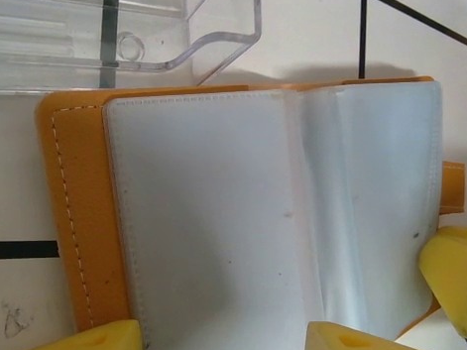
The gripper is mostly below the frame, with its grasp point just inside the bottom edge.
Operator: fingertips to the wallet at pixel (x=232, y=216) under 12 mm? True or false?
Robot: false
